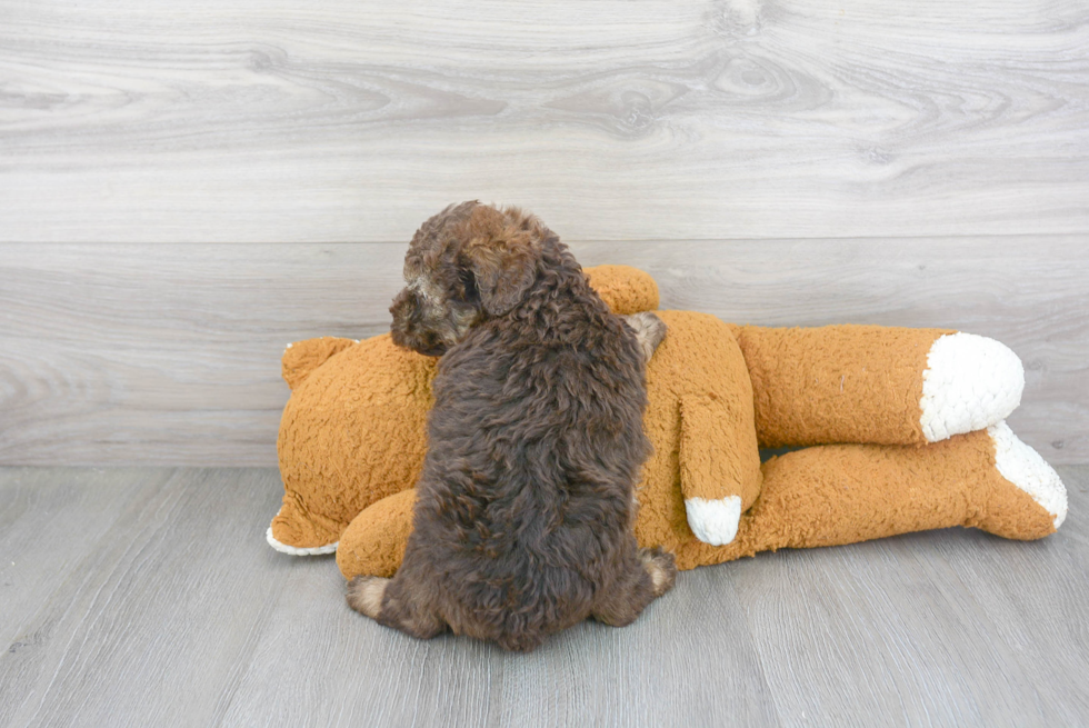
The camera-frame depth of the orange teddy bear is 64.4 cm.
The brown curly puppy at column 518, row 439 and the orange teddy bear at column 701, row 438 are 14.1 cm apart.
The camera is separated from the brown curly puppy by 56.8 cm.
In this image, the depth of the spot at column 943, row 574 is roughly 66.8 cm.
